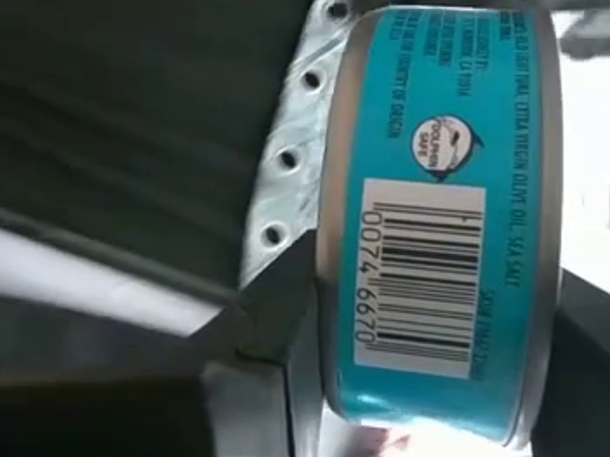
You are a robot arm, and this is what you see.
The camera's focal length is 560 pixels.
Query: The blue-sided tin at <440, 202> — how long is it? Tell me briefly.
Result: 6.8 cm, roughly.
Query: Planning a pinch grasp on the blue-sided tin at <440, 202>: how wide is it? Tell me briefly.
Result: 3.5 cm
